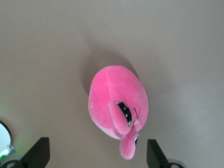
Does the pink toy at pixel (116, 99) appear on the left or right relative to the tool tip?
right
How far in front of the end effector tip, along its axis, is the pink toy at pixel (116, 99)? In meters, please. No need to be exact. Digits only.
0.18
